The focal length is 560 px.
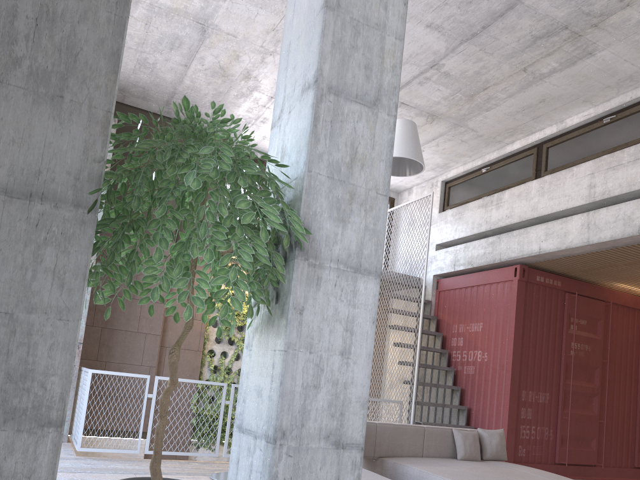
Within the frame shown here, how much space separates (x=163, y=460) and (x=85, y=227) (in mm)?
5450

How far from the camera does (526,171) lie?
28.4 feet

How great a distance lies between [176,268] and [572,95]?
22.9 ft

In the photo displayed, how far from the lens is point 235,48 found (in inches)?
289

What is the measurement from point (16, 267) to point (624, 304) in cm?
967

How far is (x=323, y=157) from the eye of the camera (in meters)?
2.37

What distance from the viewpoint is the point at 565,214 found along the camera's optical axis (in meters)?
7.84

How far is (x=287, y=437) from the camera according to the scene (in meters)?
2.07

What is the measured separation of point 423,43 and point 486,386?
4858 mm

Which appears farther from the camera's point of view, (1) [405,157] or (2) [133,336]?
(2) [133,336]

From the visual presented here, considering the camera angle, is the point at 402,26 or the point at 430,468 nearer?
the point at 402,26

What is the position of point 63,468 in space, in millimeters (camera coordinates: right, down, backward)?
(-2591, 2293, -5364)

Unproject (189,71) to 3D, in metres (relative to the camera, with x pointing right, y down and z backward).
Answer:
(-1.77, -2.25, -7.99)

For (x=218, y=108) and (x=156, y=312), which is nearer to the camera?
(x=218, y=108)

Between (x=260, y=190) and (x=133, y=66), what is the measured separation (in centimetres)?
664

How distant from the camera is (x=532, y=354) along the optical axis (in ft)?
26.8

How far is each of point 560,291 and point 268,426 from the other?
7.61 m

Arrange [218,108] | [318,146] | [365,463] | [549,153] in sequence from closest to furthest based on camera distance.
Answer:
[218,108] → [318,146] → [365,463] → [549,153]

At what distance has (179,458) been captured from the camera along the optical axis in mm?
8523

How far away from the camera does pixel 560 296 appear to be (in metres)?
8.62

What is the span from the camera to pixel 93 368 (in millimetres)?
8121

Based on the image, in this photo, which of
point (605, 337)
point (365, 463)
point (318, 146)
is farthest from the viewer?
point (605, 337)

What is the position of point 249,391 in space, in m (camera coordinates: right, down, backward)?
(-0.31, 0.66, -2.38)
